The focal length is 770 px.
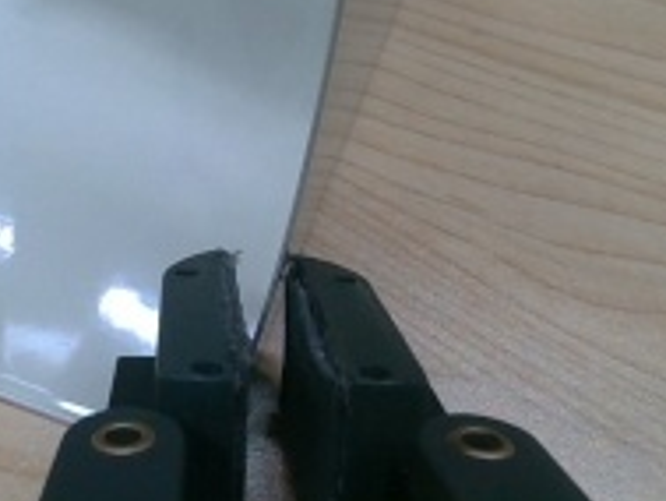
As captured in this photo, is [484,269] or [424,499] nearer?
[424,499]

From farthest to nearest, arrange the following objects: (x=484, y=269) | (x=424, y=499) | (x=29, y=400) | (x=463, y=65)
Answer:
(x=463, y=65) > (x=484, y=269) > (x=29, y=400) > (x=424, y=499)

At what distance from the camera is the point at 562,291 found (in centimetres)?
12.9

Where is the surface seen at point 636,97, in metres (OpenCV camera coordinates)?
(0.055, -0.028, 0.156)

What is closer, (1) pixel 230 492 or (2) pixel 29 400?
(1) pixel 230 492

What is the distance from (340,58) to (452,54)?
2.2cm

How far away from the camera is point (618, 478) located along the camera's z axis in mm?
113

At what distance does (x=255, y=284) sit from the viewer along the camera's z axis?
106 mm

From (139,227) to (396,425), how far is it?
66mm

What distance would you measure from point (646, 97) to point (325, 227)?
0.225 ft

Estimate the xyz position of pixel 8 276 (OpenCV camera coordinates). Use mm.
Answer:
(-52, 4, 116)

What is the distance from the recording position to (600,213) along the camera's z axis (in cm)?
13.9

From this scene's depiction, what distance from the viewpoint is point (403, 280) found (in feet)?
0.415

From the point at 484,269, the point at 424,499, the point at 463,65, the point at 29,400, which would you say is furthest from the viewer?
the point at 463,65

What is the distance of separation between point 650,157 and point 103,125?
97 mm

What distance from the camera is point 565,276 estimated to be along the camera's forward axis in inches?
5.17

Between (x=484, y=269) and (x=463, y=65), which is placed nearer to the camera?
(x=484, y=269)

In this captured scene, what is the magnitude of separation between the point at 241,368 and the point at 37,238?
61 millimetres

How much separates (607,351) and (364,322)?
54mm

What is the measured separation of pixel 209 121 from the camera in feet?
0.457

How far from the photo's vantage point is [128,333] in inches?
4.48

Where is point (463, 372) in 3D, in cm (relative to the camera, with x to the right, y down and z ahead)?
(1.9, 1.8, 11.9)

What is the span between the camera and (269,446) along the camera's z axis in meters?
0.094
